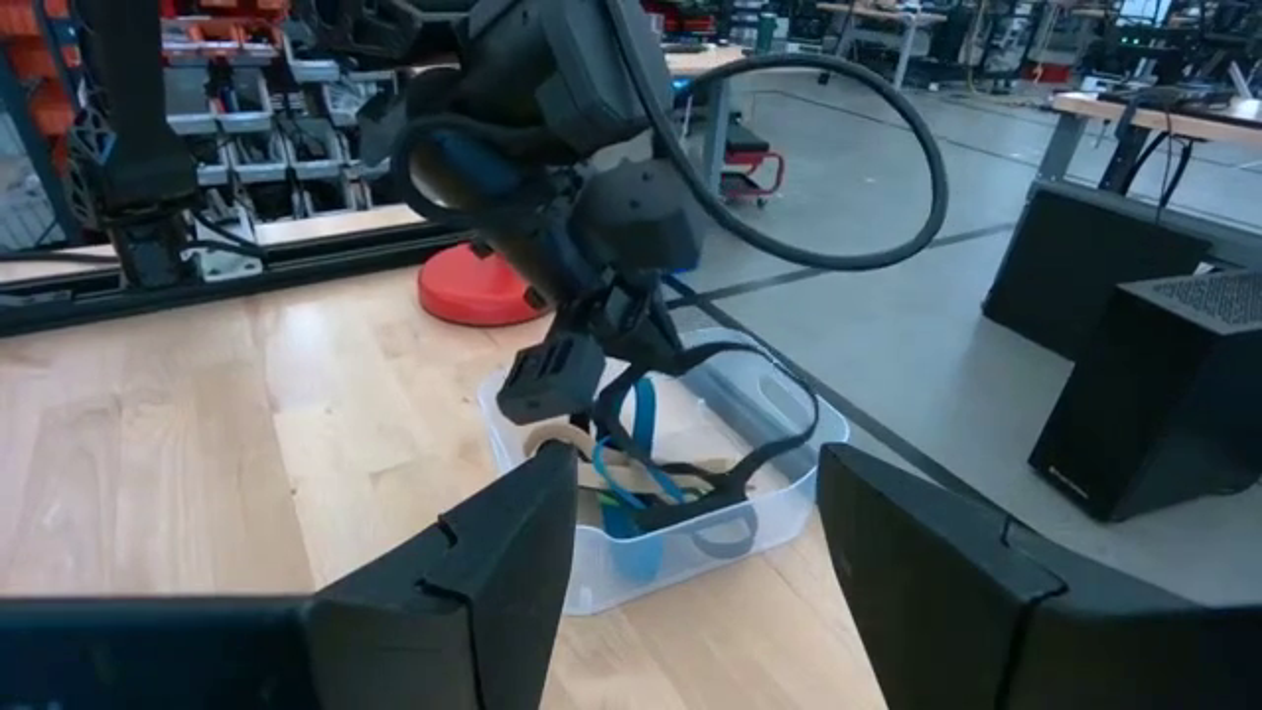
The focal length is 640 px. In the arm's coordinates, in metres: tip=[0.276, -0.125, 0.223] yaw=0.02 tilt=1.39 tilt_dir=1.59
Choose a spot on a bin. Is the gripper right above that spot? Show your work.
Bin: at (779, 501)
Going straight down, the gripper lands: below the picture
Gap right in the picture ≈ 0.081 m
Gap up in the picture ≈ 0.188 m
Picture right, in the arm's axes = (cos(yaw), sin(yaw)) = (cos(0.02), sin(0.02)) = (1.000, 0.020)
Picture up, in the arm's axes = (-sin(yaw), cos(yaw)) = (-0.020, 1.000)
Move = gap right * picture right + gap up * picture up = 0.081 * (1.000, 0.020) + 0.188 * (-0.020, 1.000) = (0.077, 0.190) m
Target = tip + move = (0.276, -0.125) + (0.077, 0.190) = (0.353, 0.065) m
Distance to move = sqrt(0.077^2 + 0.190^2) = 0.205 m
Lined up (within 0.02 m)? 0.205 >= 0.02, so no
